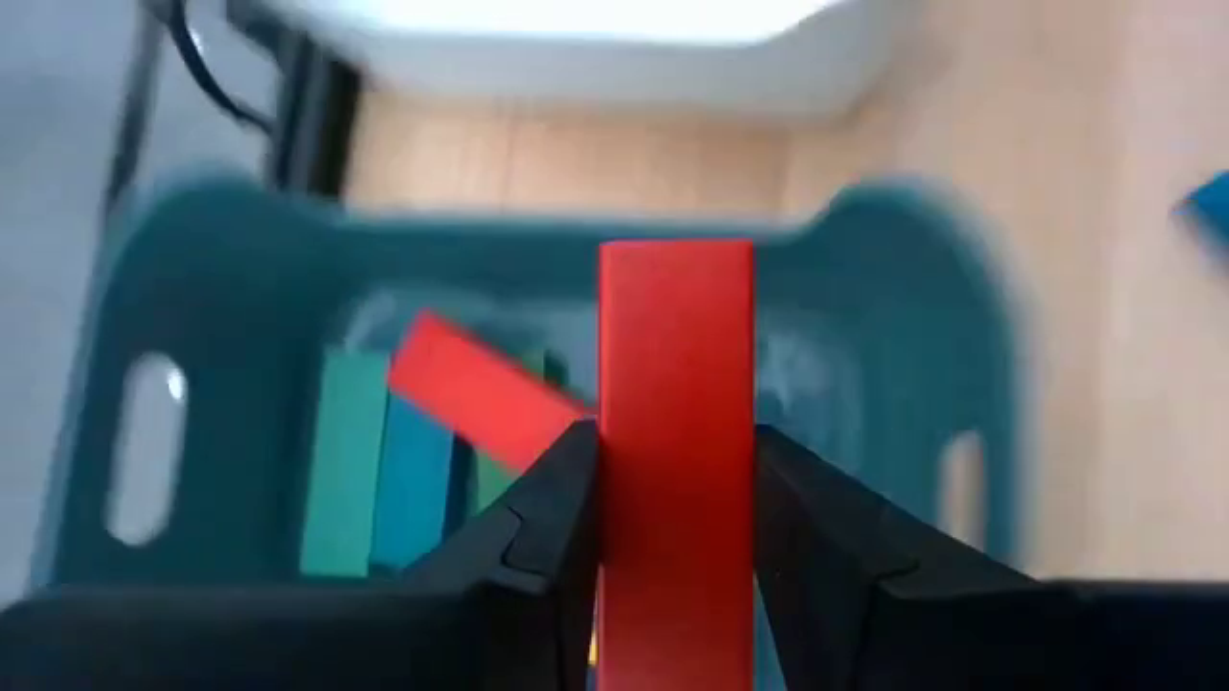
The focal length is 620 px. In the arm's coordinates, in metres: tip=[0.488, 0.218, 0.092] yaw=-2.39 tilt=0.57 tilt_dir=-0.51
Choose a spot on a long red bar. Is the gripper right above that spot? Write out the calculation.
Long red bar: at (673, 405)
Where the gripper would land: (676, 460)
Gap right in the picture ≈ 0.002 m
Gap up in the picture ≈ 0.008 m
Picture right, in the arm's axes = (cos(yaw), sin(yaw)) = (cos(-2.39), sin(-2.39)) = (-0.731, -0.683)
Picture up, in the arm's axes = (-sin(yaw), cos(yaw)) = (0.683, -0.731)
Move = gap right × picture right + gap up × picture up = 0.002 × (-0.731, -0.683) + 0.008 × (0.683, -0.731) = (0.004, -0.007) m
New position = tip + move = (0.488, 0.218) + (0.004, -0.007) = (0.492, 0.211) m
Length of the move = √(0.004² + (-0.007)²) = 0.008 m
Lined up (within 0.02 m)? 0.008 < 0.02, so yes
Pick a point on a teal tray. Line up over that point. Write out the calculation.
Teal tray: at (214, 271)
Where the gripper would land: (676, 460)
Gap right in the picture ≈ -0.126 m
Gap up in the picture ≈ 0.050 m
Picture right, in the arm's axes = (cos(yaw), sin(yaw)) = (cos(-2.39), sin(-2.39)) = (-0.731, -0.683)
Picture up, in the arm's axes = (-sin(yaw), cos(yaw)) = (0.683, -0.731)
Move = gap right × picture right + gap up × picture up = -0.126 × (-0.731, -0.683) + 0.050 × (0.683, -0.731) = (0.126, 0.050) m
New position = tip + move = (0.488, 0.218) + (0.126, 0.050) = (0.614, 0.268) m
Length of the move = √(0.126² + 0.050²) = 0.136 m
Lined up to begin with (within 0.02 m)? 0.136 ≥ 0.02, so no
